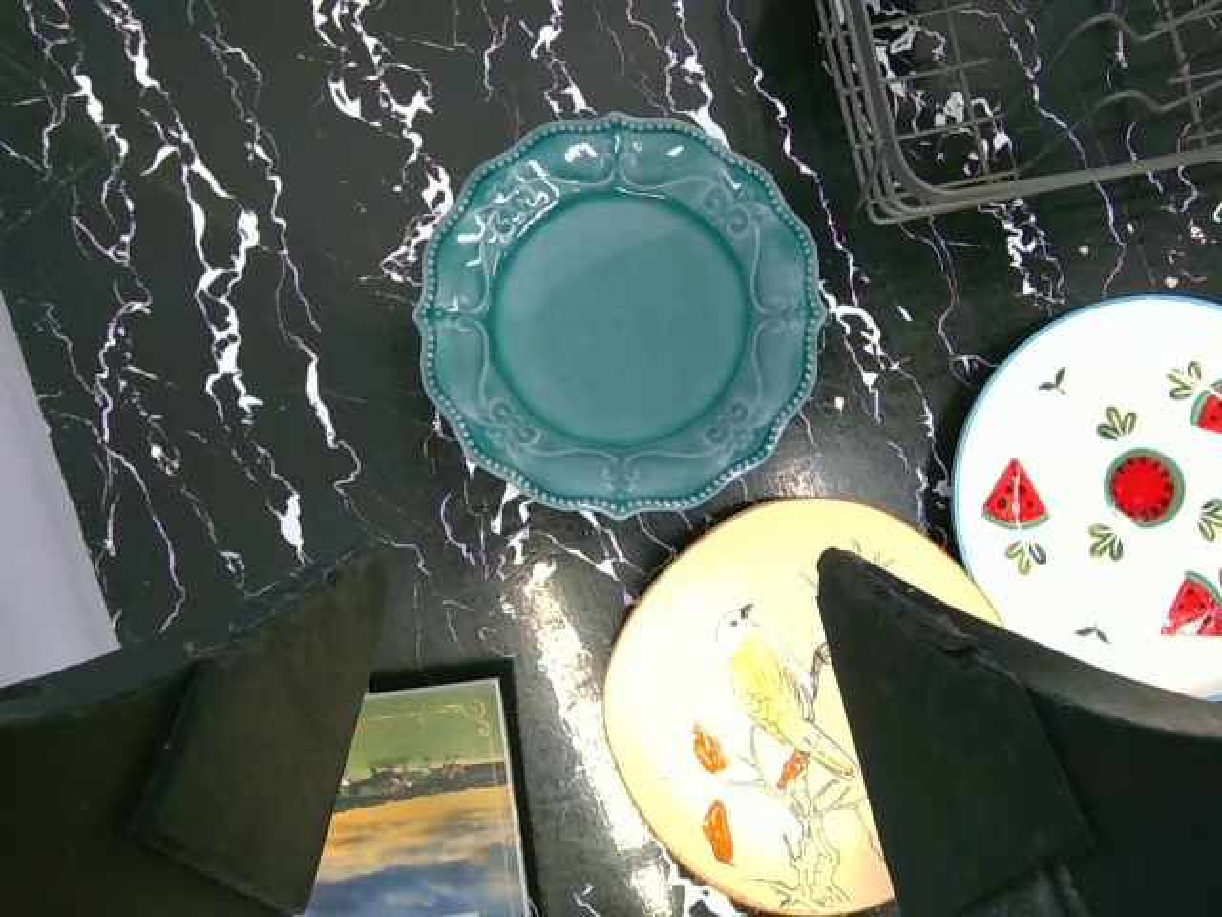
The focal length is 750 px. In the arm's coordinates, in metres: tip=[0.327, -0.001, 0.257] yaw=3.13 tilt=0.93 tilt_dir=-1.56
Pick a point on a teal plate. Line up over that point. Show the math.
Teal plate: at (621, 314)
Going straight down, the gripper lands at: (620, 534)
Error right in the image ≈ 0.000 m
Error up in the image ≈ 0.115 m
Image right, in the arm's axes = (cos(yaw), sin(yaw)) = (cos(3.13), sin(3.13)) = (-1.000, 0.012)
Image up, in the arm's axes = (-sin(yaw), cos(yaw)) = (-0.012, -1.000)
Move = error right * image right + error up * image up = 0.000 * (-1.000, 0.012) + 0.115 * (-0.012, -1.000) = (-0.001, -0.115) m
Target = tip + move = (0.327, -0.001) + (-0.001, -0.115) = (0.326, -0.116) m
Length of the move = sqrt((-0.001)^2 + (-0.115)^2) = 0.115 m
Lined up to begin with (within 0.02 m)? 0.115 >= 0.02, so no
